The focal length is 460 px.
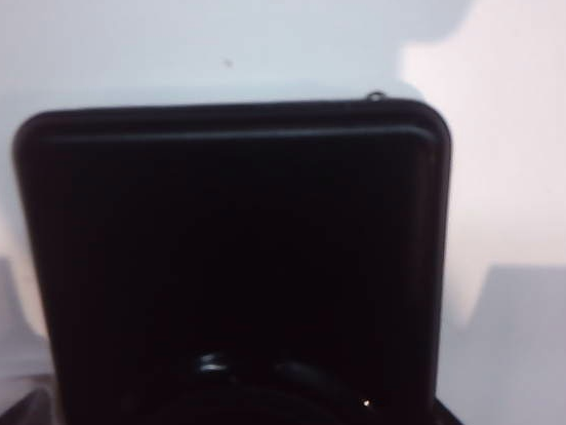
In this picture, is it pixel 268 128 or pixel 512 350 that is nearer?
pixel 268 128

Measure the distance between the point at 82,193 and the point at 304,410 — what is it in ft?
0.169

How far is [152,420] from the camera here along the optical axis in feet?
0.270

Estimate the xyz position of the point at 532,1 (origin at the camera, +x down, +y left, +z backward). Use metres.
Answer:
(-0.036, -0.043, -0.081)

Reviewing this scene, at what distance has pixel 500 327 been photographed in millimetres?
99

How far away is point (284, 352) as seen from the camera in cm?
8.2

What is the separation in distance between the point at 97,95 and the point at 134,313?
0.040 m

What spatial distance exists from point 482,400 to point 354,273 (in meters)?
0.052

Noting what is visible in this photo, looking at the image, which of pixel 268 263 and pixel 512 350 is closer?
pixel 268 263

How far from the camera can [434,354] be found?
84 mm

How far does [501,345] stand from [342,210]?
0.053 metres

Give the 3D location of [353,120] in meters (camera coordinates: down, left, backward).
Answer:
(-0.014, -0.011, -0.072)

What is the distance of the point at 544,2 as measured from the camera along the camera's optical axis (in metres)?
0.081

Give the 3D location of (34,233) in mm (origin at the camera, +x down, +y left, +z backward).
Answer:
(3, 41, -77)

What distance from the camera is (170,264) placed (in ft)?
0.255

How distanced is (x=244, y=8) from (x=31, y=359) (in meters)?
0.085

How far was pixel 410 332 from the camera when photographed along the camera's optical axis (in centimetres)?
8.1

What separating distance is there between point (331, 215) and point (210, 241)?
2.0 centimetres

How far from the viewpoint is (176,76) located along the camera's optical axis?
8.5 cm

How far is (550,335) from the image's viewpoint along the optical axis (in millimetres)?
99
